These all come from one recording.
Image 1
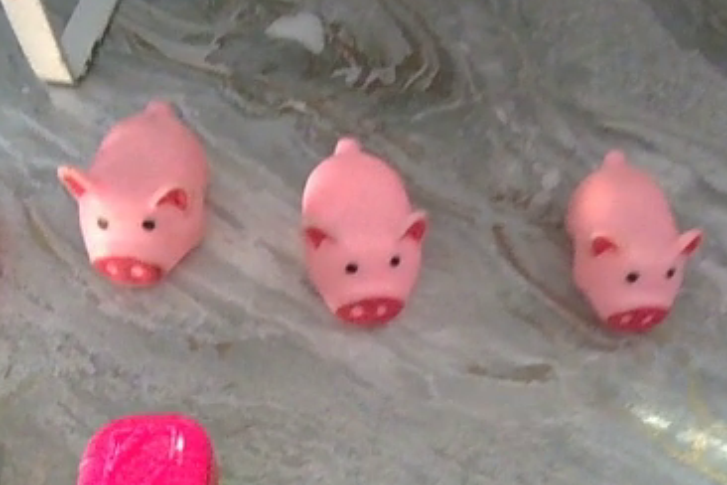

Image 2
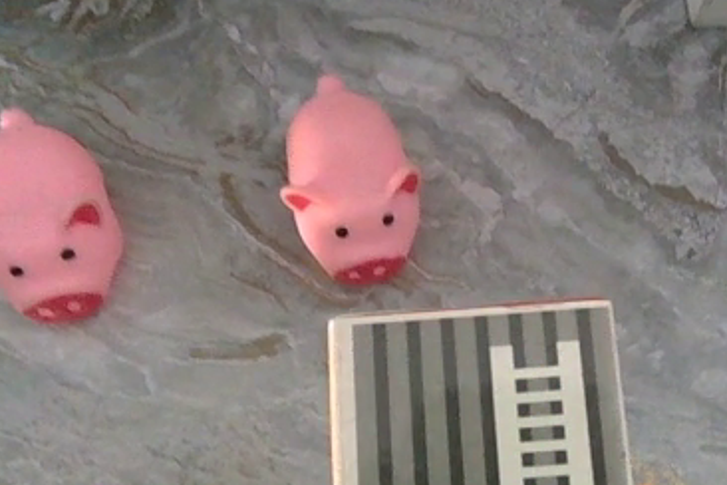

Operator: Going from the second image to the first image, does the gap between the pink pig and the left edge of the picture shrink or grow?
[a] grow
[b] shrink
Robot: [b] shrink
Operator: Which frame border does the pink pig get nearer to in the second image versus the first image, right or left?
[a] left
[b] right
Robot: [b] right
